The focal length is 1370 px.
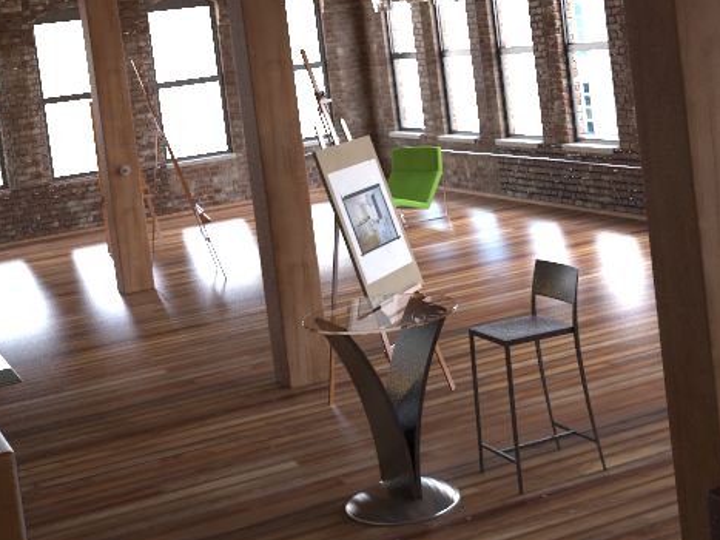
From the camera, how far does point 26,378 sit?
1003cm

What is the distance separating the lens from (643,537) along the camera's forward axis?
5.81 m

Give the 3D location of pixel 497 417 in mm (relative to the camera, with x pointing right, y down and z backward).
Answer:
(761, 806, -7683)

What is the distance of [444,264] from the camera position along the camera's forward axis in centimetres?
1227

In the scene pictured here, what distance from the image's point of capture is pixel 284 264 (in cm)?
869

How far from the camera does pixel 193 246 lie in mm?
15199

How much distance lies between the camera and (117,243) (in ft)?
41.8

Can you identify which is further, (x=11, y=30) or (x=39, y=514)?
(x=11, y=30)

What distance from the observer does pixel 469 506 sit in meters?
6.42

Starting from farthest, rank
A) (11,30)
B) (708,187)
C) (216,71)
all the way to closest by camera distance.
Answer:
1. (216,71)
2. (11,30)
3. (708,187)

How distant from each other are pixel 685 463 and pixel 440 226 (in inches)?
378

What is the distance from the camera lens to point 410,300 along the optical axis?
656cm

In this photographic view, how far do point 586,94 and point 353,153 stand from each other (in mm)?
6564

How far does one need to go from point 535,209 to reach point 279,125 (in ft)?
21.8

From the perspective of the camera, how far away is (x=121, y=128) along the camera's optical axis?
41.3ft

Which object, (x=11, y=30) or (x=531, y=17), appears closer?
(x=531, y=17)

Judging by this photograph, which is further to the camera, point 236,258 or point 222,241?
point 222,241

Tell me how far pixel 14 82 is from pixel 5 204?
1508mm

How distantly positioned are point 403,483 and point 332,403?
6.39 ft

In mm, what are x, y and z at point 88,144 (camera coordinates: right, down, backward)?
(-3467, -1610, -17510)

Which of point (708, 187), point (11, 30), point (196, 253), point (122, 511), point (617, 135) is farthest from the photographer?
point (11, 30)

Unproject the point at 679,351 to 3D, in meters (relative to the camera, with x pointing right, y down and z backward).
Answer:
(1.11, 0.28, -4.78)

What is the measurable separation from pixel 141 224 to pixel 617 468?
23.3 ft
